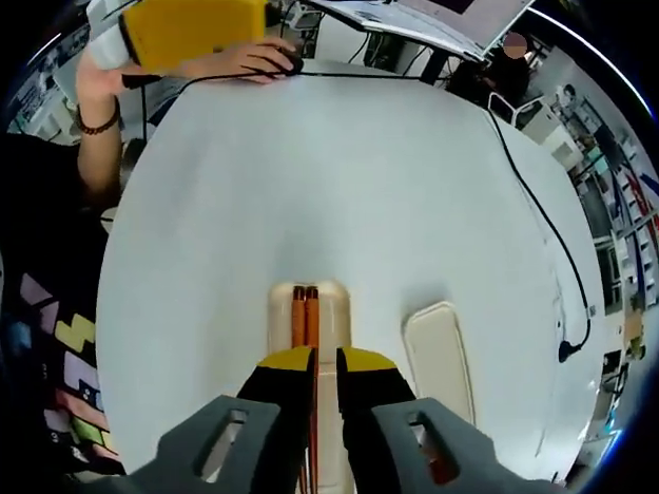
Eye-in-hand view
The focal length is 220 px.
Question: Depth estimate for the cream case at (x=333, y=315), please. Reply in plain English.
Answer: Looks like 6.0 inches.

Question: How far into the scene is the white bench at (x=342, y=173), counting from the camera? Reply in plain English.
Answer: Roughly 7.9 inches.

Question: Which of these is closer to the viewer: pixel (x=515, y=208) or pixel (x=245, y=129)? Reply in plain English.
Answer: Pixel (x=245, y=129), I think.

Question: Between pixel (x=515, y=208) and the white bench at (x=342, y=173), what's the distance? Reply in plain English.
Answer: Around 10.4 inches.

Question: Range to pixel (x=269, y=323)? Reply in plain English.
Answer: Around 5.7 inches.

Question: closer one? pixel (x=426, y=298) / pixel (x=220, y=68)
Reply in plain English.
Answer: It looks like pixel (x=426, y=298) is nearer.

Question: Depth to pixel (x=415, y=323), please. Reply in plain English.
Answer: Depth: 6.3 inches.

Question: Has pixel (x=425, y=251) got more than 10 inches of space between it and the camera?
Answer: no

